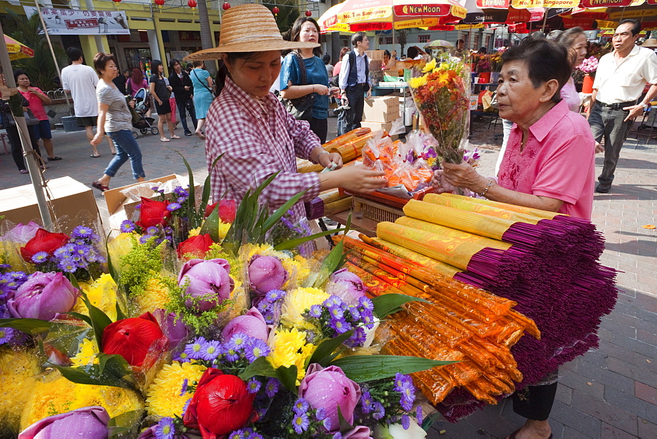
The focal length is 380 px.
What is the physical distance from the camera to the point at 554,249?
52.1 inches

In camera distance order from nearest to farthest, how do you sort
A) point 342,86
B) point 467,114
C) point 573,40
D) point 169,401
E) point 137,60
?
point 169,401, point 467,114, point 573,40, point 342,86, point 137,60

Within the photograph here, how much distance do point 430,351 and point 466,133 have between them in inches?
57.3

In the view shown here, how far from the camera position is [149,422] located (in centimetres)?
74

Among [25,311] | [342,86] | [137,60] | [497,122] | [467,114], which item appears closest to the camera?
[25,311]

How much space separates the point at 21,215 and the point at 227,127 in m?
1.65

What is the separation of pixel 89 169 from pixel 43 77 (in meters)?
9.95

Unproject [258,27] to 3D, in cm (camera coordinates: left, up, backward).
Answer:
(32, 89, -177)

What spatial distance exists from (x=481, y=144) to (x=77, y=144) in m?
10.2

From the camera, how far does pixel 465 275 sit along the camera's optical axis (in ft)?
4.44

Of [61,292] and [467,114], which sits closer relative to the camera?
[61,292]

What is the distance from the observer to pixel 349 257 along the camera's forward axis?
158 cm

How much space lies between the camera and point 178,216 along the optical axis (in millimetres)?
1265

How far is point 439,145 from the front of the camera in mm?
2176

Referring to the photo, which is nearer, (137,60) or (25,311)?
(25,311)

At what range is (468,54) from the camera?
2127mm

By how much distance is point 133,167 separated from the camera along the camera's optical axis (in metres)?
5.64

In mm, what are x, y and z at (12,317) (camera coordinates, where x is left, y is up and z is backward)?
(747, -231, -909)

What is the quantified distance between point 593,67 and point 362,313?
10605 mm

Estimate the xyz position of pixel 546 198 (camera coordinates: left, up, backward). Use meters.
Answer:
(-1.00, 0.10, -1.76)

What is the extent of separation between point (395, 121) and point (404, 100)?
4.86 meters

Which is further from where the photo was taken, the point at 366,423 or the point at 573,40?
the point at 573,40

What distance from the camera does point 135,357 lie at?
0.75 m
